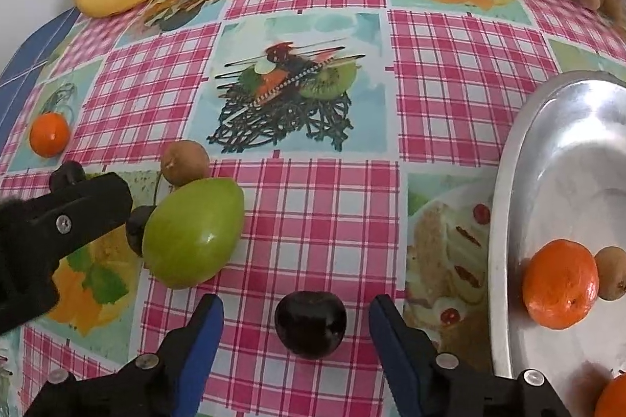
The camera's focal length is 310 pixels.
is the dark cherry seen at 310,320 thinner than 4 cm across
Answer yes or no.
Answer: yes
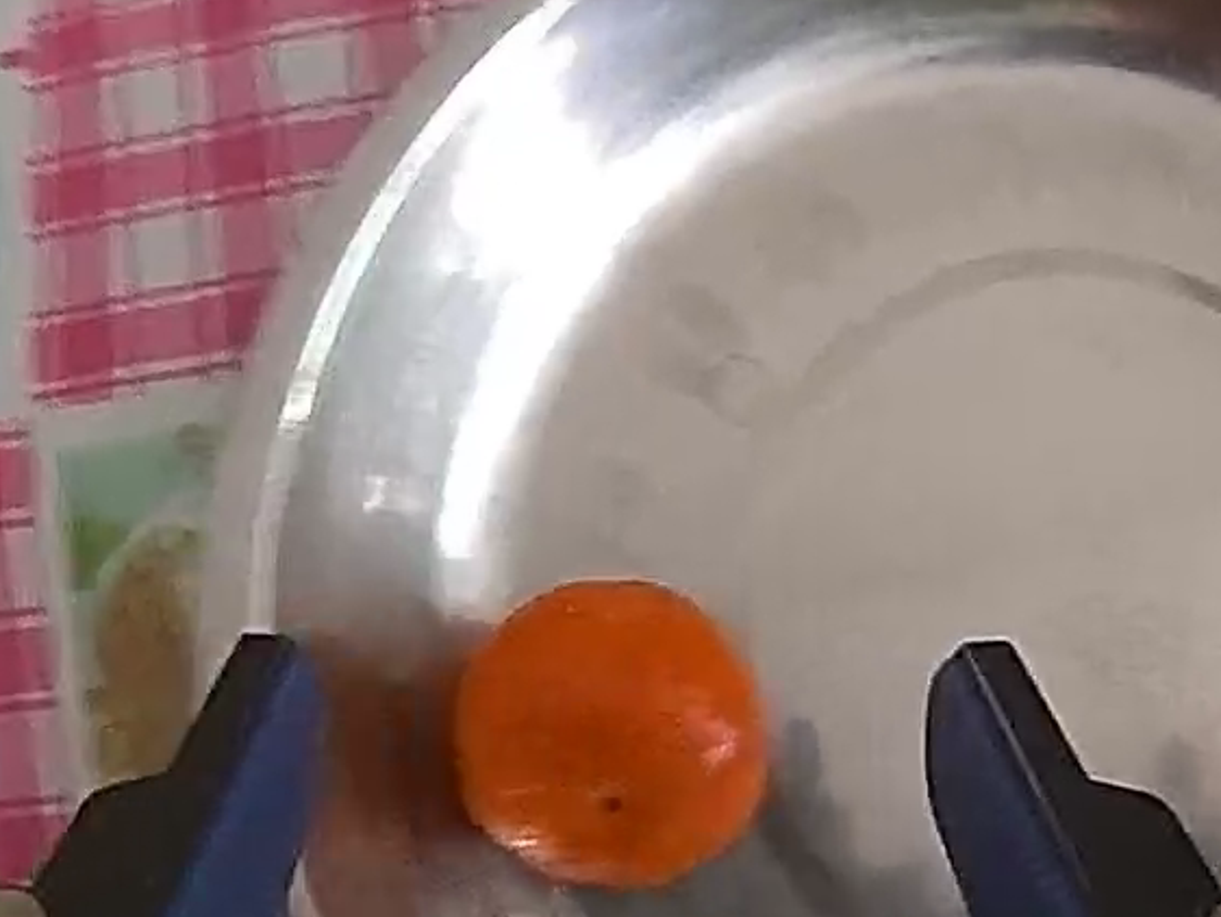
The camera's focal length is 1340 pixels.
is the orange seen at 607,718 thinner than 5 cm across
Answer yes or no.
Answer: yes
